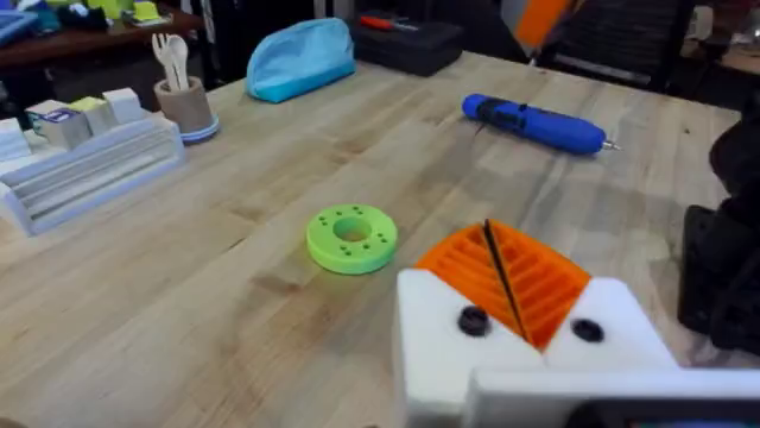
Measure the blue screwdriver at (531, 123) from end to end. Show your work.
Physical size ~ 23.0 cm
Endpoints: (461, 103), (617, 148)
Size in the image = sqrt((617 - 461)**2 + (148 - 103)**2) = 162 px
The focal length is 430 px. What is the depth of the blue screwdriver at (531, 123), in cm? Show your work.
Distance = focal length * physical size / size in the image = 430 * 23.0 / 162 = 61.0 cm
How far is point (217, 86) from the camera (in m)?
2.645
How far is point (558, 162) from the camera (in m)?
0.580
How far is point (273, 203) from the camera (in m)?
0.479
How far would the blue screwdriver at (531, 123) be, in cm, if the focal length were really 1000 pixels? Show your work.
Distance = focal length * physical size / size in the image = 1000 * 23.0 / 162 = 142.0 cm
